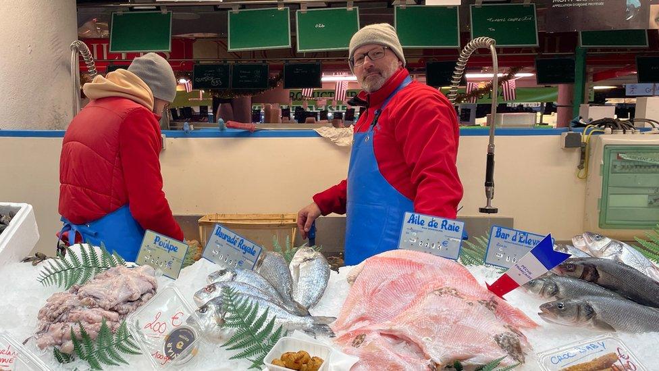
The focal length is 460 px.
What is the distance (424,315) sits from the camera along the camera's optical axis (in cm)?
104

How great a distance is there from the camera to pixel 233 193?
417cm

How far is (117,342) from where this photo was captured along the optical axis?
1038 millimetres

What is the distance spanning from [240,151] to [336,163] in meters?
0.86

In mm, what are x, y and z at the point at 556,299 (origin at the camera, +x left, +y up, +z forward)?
(-627, -314, 1274)

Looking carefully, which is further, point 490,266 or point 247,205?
point 247,205

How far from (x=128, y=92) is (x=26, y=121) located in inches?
90.4

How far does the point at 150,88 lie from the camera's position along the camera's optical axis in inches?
93.2

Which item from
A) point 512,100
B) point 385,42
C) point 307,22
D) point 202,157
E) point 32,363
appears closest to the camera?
point 32,363

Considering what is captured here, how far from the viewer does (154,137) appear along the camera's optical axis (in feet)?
7.18

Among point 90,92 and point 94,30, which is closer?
point 90,92

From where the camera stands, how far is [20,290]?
1.36 meters

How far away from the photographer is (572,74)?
6691 millimetres

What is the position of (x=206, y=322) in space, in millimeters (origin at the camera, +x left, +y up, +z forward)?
(284, -314, 1061)

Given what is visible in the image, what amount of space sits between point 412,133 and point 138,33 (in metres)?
4.33

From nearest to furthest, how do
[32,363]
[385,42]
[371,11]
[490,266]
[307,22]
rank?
[32,363], [490,266], [385,42], [307,22], [371,11]

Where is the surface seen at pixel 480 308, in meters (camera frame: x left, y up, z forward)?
(-0.36, -0.29, 1.09)

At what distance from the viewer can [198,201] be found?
4164mm

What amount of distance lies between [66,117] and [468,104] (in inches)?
200

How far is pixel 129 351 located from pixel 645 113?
477cm

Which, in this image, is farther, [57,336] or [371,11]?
[371,11]

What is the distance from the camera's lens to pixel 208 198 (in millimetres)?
4160

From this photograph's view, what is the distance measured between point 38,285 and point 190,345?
2.28ft
